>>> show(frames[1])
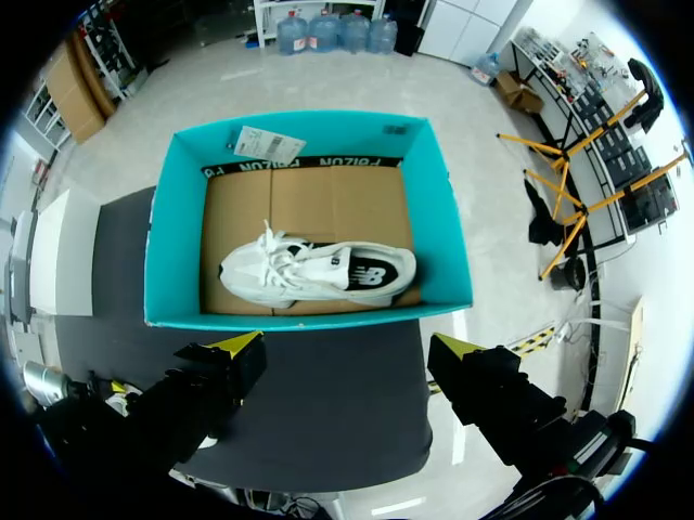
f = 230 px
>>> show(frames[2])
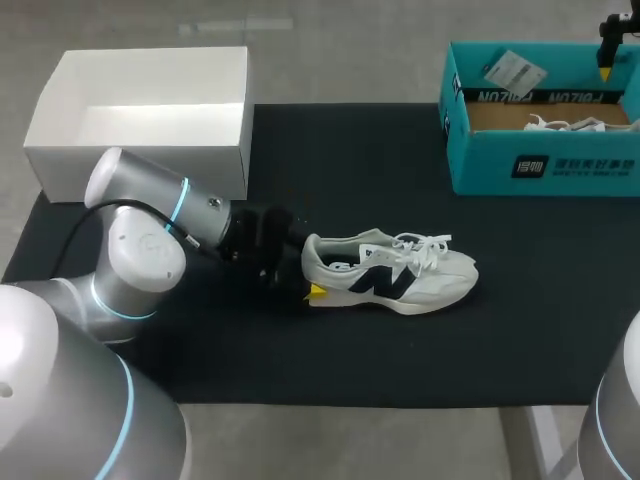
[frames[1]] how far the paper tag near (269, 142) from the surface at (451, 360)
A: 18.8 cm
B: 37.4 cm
B: 37.4 cm
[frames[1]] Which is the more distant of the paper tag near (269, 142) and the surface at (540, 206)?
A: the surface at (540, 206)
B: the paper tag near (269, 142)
A: the surface at (540, 206)
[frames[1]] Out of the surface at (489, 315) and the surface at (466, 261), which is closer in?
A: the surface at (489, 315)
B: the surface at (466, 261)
B: the surface at (466, 261)
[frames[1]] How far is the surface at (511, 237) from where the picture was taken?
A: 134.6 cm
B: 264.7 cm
A: 134.6 cm
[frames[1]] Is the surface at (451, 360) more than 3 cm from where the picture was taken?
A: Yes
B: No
A: Yes
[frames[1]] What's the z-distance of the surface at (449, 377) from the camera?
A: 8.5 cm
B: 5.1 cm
A: 8.5 cm
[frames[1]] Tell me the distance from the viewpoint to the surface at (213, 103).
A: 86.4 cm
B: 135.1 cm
B: 135.1 cm
